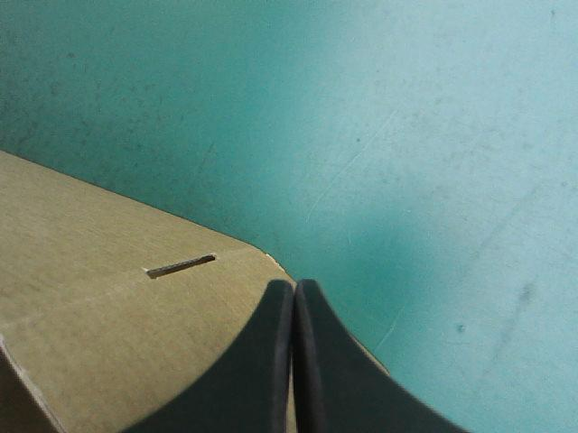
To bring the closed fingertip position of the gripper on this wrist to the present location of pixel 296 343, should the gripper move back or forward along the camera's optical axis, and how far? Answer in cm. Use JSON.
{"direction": "back", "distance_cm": 2.5}

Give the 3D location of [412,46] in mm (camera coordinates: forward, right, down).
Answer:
(243, 67, -81)

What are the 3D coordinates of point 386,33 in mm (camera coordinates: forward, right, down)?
(247, 54, -89)

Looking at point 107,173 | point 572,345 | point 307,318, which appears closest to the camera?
point 307,318

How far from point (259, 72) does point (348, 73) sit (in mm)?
52

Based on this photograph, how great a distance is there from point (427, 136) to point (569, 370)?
0.449 feet

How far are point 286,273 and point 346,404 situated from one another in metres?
0.19

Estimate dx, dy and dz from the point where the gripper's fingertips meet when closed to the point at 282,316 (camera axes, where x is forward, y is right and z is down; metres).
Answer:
(-0.025, -0.003, -0.006)

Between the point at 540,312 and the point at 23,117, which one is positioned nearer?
the point at 540,312

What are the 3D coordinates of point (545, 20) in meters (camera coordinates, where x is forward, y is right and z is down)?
(0.228, 0.131, -0.089)

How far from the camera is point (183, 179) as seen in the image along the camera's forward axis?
0.903 ft

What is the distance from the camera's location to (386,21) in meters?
0.25

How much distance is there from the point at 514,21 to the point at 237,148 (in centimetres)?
16.3

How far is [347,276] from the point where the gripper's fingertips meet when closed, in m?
0.13

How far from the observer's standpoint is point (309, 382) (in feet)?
0.24

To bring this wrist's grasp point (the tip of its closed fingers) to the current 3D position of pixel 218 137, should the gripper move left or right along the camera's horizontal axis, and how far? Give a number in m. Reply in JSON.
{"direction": "left", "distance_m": 0.044}

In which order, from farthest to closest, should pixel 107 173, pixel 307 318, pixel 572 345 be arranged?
1. pixel 107 173
2. pixel 572 345
3. pixel 307 318

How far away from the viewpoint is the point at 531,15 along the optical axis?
23.0 centimetres

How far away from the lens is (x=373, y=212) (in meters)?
0.25

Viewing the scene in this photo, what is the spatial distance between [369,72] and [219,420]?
0.22 metres

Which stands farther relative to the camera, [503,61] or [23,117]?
[23,117]

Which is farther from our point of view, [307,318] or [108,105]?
[108,105]

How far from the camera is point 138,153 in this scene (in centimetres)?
28.3

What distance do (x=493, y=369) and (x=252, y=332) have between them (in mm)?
193

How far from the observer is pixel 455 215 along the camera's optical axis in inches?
9.36

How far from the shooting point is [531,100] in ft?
0.75

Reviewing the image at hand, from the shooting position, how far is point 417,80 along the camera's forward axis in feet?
0.80
